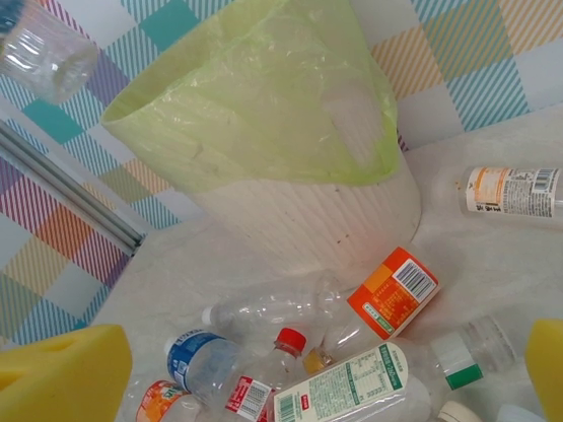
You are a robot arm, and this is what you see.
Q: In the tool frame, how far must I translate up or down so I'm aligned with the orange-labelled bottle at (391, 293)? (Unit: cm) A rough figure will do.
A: Down 18 cm.
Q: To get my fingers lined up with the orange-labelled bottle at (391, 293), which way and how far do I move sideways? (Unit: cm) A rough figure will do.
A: Right 6 cm.
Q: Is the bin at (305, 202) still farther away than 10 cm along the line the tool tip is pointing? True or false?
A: True.
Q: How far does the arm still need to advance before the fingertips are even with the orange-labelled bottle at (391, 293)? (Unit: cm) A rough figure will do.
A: Approx. 22 cm.
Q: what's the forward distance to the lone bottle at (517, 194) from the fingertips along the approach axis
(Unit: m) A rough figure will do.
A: Approx. 0.27 m.
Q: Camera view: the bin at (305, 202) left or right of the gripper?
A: Left.
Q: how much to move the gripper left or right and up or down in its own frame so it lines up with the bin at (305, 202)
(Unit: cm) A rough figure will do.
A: Left 2 cm and down 10 cm.
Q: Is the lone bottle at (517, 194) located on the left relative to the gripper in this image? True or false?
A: False.
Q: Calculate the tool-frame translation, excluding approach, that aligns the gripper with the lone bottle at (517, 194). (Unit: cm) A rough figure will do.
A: Right 19 cm and down 10 cm.
